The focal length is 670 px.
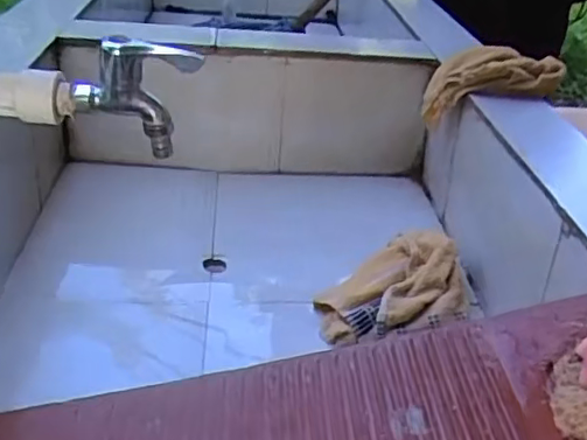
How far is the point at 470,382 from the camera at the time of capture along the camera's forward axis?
433mm

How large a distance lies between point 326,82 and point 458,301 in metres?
0.348

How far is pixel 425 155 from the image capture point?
0.938m

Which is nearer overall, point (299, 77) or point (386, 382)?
point (386, 382)

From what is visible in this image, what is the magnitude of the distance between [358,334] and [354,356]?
0.194 m

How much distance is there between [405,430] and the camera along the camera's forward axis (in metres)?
0.413

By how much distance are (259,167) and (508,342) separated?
576 millimetres

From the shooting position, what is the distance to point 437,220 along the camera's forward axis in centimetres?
90.2

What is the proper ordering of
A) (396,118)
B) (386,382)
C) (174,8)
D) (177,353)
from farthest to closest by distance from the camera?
(174,8), (396,118), (177,353), (386,382)

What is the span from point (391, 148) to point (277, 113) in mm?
177

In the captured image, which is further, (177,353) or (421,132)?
(421,132)

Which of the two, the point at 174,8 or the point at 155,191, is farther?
the point at 174,8

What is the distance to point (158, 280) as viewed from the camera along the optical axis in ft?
2.436

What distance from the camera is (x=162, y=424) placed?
0.455m

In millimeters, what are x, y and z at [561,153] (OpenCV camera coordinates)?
(613, -152, 1521)

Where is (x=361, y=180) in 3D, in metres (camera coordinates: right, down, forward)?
(0.098, -0.058, 0.974)

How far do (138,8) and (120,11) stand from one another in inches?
1.53

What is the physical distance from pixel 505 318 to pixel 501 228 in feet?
1.222

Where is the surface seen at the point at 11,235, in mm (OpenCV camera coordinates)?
(-325, 17, 782)

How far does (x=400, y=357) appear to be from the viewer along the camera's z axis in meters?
0.464

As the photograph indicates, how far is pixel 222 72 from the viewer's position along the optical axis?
85.7 centimetres

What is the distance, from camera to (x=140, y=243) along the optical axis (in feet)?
2.497

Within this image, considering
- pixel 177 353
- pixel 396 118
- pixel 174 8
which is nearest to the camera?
pixel 177 353
